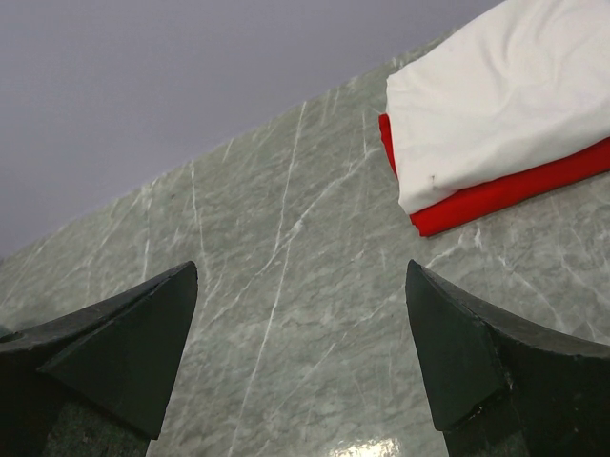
- the point at (113, 287)/the point at (350, 238) farther from lens: the point at (113, 287)
- sensor-to-point at (187, 57) distance: 58cm
- deeper of the point at (363, 141) and the point at (282, 323): the point at (363, 141)
- the point at (362, 357) depth (from camera): 35cm
